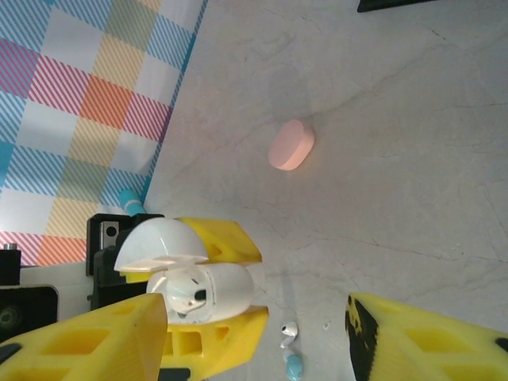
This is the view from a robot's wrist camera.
Taken left-right from the claw, the teal earbud is located 1.6 inches to the right.
The side of the gripper that the pink case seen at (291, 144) is on is the right.
The remaining forward travel before the fingers are even with the pink case is 10.4 inches.
The range from the camera to the teal earbud is 11.8 inches.
